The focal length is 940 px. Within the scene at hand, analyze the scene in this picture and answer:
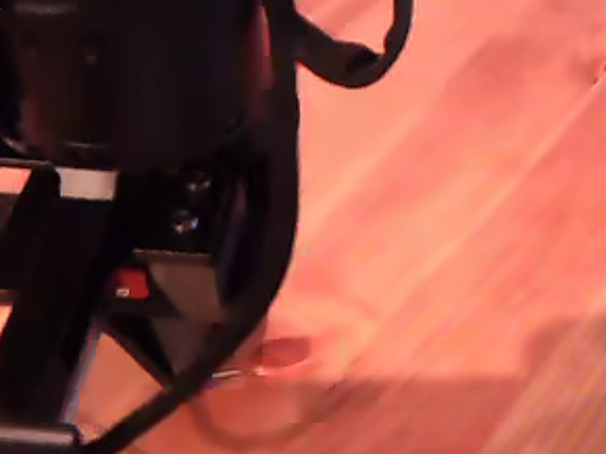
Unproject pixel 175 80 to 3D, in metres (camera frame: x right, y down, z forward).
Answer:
(-0.022, -0.025, 0.169)

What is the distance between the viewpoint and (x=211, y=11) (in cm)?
16.4

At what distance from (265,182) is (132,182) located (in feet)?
0.123

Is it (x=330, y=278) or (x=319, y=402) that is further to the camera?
(x=330, y=278)

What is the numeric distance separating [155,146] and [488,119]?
19.1 cm

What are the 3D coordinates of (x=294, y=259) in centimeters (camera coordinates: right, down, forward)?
(-0.3, 1.0, 29.9)

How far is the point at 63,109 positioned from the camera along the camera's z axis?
16.8cm

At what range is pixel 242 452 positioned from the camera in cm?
25.2

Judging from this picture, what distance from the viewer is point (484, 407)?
0.260m

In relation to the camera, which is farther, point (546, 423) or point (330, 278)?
point (330, 278)

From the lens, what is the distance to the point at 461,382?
266 millimetres

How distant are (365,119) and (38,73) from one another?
0.190m

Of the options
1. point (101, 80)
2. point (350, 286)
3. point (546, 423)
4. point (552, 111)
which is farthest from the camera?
point (552, 111)

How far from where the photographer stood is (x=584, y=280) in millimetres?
291

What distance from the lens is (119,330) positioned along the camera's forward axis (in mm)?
226

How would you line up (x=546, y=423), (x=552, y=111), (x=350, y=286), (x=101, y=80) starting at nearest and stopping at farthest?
(x=101, y=80), (x=546, y=423), (x=350, y=286), (x=552, y=111)

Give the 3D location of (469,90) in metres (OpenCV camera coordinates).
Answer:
(0.062, -0.050, 0.352)

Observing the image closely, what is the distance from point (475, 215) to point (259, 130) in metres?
0.133

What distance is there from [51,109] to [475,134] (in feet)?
0.648

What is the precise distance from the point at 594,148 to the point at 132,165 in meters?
0.204

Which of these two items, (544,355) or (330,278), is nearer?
(544,355)

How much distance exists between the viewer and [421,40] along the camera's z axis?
37.2cm

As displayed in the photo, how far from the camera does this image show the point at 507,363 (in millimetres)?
270
